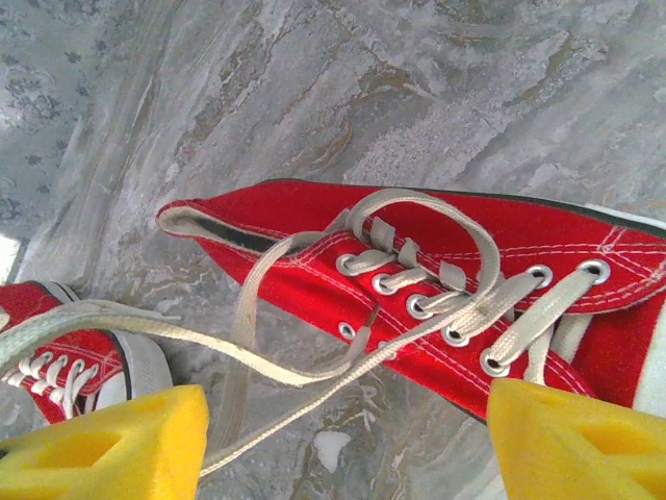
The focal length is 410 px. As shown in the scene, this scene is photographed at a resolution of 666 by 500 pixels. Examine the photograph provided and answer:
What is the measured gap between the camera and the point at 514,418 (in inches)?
3.16

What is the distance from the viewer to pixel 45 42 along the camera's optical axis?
402mm

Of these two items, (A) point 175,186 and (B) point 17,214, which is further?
(B) point 17,214

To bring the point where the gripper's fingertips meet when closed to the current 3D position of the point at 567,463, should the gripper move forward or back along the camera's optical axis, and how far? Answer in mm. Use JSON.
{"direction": "back", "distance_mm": 31}

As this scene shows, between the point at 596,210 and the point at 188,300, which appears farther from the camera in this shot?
the point at 188,300

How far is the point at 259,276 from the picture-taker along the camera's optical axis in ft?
0.536

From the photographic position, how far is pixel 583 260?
5.22 inches

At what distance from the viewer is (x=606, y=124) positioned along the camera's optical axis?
0.168m

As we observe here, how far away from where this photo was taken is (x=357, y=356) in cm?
16.5

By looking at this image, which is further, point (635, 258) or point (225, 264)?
point (225, 264)

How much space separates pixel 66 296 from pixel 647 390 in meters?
0.392

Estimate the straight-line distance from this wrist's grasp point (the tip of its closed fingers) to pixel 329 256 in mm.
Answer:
67

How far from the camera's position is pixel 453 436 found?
178 mm

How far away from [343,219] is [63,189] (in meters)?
0.384

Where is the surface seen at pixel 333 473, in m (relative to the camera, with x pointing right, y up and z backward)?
(-0.002, -0.112, -0.204)

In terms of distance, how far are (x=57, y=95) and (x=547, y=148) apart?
0.474m

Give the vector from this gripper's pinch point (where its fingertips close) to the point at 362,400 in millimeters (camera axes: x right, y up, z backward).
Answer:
(11, -39, -110)

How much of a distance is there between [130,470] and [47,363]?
27.3 cm

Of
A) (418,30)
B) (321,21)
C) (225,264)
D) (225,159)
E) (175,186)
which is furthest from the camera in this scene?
(175,186)

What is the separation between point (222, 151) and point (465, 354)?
0.225 metres

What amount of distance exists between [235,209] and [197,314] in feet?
0.352

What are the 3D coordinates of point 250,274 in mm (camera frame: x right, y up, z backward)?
(-35, -10, -164)

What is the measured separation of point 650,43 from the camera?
0.164 m

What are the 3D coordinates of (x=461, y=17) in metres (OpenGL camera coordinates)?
(0.064, 0.122, -0.211)

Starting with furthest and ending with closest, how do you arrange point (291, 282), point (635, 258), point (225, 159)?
point (225, 159)
point (291, 282)
point (635, 258)

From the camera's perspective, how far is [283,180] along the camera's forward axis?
216 mm

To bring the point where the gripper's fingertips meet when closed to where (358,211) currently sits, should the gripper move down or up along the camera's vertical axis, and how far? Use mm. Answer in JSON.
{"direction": "up", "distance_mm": 49}
